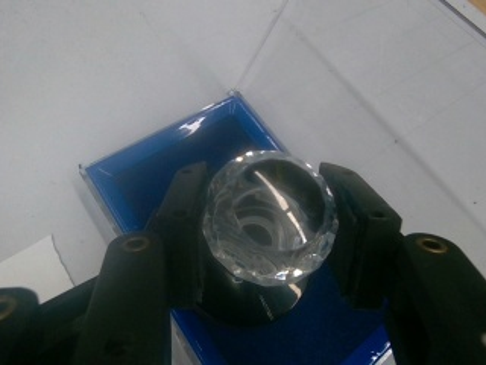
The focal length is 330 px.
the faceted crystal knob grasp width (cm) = 3.5
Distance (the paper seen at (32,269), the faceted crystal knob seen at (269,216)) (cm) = 11.2
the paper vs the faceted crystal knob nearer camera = faceted crystal knob
